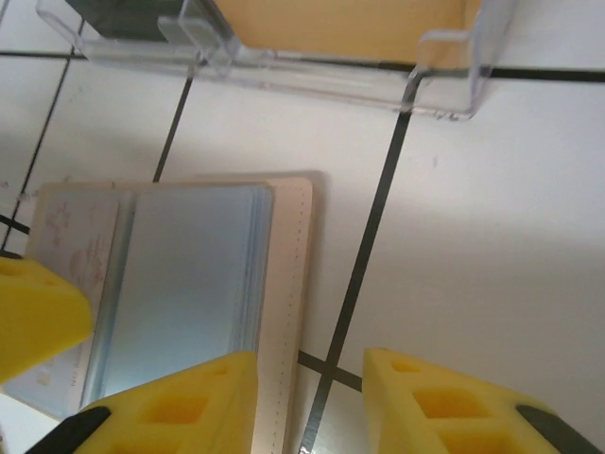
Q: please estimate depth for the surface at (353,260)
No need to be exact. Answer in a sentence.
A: The z-distance from the camera to the surface at (353,260) is 12 cm.
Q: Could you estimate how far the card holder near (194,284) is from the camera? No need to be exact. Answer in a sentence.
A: Relative to the camera, the card holder near (194,284) sits at a depth of 13 cm.
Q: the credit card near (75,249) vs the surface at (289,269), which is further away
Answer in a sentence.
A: Seen from the camera, of the credit card near (75,249) and the surface at (289,269) the further one is the credit card near (75,249).
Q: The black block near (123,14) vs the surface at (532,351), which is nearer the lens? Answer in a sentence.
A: When the black block near (123,14) and the surface at (532,351) are compared by distance to the camera, the closer is the surface at (532,351).
